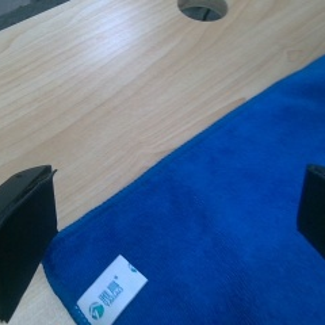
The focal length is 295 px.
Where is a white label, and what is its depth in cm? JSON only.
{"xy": [111, 290], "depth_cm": 15.5}
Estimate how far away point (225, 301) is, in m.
0.154
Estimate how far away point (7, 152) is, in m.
0.196
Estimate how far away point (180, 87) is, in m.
0.230
